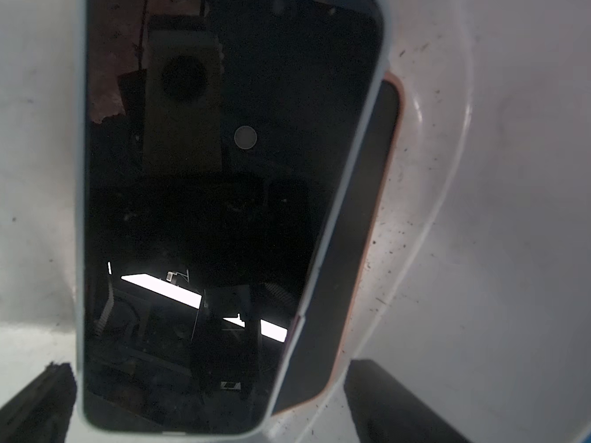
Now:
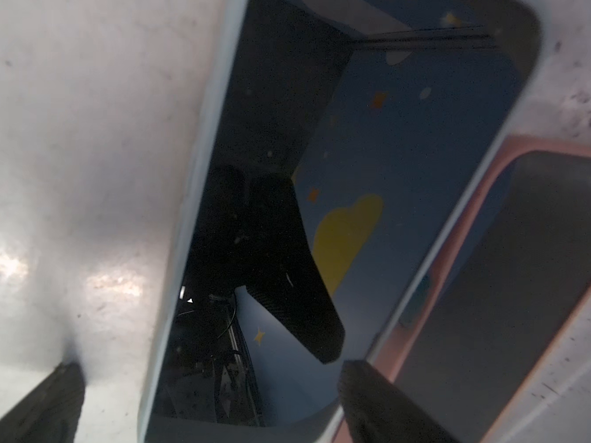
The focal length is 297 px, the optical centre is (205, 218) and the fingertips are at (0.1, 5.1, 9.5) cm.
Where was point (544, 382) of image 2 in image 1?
[377, 297]
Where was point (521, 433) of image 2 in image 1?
[368, 346]
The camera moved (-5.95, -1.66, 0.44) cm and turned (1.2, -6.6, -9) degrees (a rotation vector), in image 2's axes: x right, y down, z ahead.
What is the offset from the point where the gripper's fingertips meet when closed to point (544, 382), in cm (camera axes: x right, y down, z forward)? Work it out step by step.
Match in image 1: (377, 297)
Lens distortion: small
Corrected for the turn = (377, 297) rotated by (-1.2, 6.6, 9) degrees = (411, 341)
Shift in x = 411 - 544 = -133 px
Pixels from centre = 411 - 205 = 206 px
Depth = (focal length * move right - pixels from centre * move ahead) / shift = (297 * (-5.95) - 206 * 0.44) / (-133) = (-1767.15 - 90.64) / (-133) = -1857.79 / (-133) = 14.0 cm
Right of the camera: about 16.0 cm
Down from the camera: about 7.3 cm
From the fingertips = (right, down, depth) - fingertips = (16.0, 7.3, 14.0) - (0.1, 5.1, 9.5) = (15.9, 2.2, 4.5) cm
Between the fingers? no
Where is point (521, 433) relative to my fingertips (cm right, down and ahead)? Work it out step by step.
Match in image 1: (368, 346)
Lens distortion: small
Corrected for the turn = (368, 346) rotated by (-1.2, 6.6, 9) degrees = (392, 392)
Shift in x = 392 - 521 = -129 px
Pixels from centre = 392 - 205 = 187 px
Depth = (focal length * move right - pixels from centre * move ahead) / shift = (297 * (-5.95) - 187 * 0.44) / (-129) = (-1767.15 - 82.28) / (-129) = -1849.43 / (-129) = 14.3 cm
Right of the camera: about 15.2 cm
Down from the camera: about 9.7 cm
From the fingertips = (right, down, depth) - fingertips = (15.2, 9.7, 14.3) - (0.1, 5.1, 9.5) = (15.1, 4.6, 4.8) cm
Between the fingers? no
